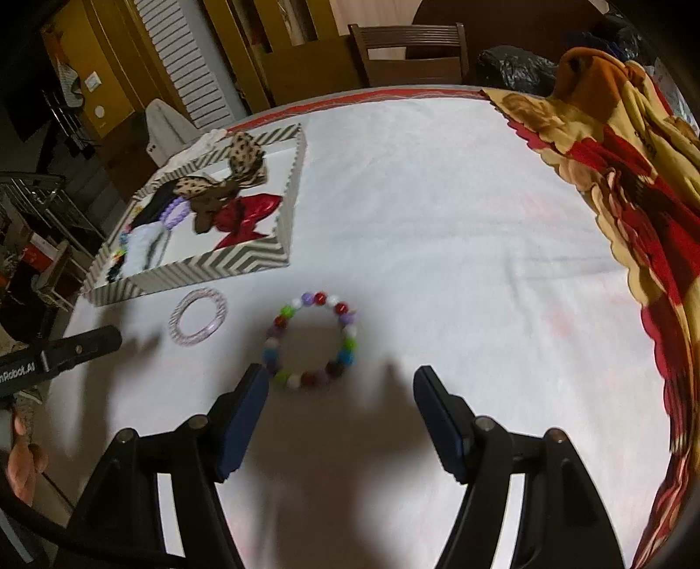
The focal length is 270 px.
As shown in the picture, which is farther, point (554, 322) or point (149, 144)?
point (149, 144)

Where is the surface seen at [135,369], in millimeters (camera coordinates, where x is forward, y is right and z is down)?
(201, -198, 68)

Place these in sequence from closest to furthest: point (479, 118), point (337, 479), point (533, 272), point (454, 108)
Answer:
point (337, 479) < point (533, 272) < point (479, 118) < point (454, 108)

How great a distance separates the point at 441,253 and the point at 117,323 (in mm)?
354

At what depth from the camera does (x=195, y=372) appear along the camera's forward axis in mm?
186

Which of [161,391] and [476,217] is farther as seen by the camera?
[476,217]

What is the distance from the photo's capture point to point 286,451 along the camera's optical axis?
0.145 meters

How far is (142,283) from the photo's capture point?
0.228m

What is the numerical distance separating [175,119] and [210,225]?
0.900 meters

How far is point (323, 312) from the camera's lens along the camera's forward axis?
0.622 ft

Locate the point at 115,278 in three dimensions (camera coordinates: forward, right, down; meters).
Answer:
(0.288, -0.322, -0.031)

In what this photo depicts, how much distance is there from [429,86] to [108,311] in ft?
2.331

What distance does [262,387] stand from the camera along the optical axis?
0.104 m

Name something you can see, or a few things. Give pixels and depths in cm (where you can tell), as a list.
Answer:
- striped tray [226,264]: 21.0 cm
- silver woven bracelet [198,317]
- multicoloured bead bracelet [313,340]

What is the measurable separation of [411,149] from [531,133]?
0.707 feet

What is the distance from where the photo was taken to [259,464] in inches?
5.62

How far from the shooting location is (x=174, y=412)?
0.171 m

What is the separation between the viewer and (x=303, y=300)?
7.73 inches
